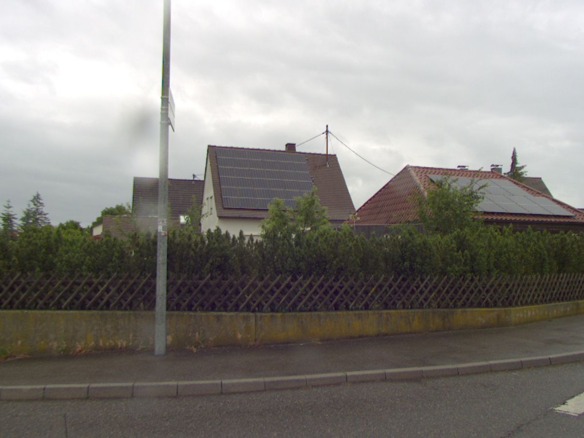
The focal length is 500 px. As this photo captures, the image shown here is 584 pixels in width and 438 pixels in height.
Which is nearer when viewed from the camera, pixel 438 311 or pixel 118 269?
pixel 118 269

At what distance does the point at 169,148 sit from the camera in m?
7.43

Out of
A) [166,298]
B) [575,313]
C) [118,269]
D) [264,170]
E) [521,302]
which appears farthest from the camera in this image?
[264,170]

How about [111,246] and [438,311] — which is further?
[438,311]

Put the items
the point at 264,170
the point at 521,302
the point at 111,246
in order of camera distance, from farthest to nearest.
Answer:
the point at 264,170 > the point at 521,302 > the point at 111,246

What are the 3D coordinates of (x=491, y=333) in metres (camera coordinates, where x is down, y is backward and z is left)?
(1.92, -8.81, -3.45)

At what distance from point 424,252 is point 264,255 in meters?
2.78

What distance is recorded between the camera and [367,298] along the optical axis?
27.8ft

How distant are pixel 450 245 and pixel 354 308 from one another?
235 centimetres

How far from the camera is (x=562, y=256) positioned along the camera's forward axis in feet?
37.7

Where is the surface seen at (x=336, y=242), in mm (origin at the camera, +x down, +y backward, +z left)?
(373, -8322, -723)

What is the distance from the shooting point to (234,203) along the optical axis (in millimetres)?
30491

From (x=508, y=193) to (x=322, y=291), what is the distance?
15.3m

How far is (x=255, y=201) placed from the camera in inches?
1221

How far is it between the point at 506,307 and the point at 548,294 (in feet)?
7.33

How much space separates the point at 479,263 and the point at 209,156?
26514mm

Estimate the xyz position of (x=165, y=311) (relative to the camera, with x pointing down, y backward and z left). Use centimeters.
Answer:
(138, -760, 196)

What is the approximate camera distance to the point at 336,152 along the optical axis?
36678mm

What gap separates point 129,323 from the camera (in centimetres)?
756

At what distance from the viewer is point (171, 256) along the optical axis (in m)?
8.22

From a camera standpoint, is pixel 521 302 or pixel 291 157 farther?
pixel 291 157

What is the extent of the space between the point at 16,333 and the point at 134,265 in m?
2.04

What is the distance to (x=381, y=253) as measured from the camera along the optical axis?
8.84 meters
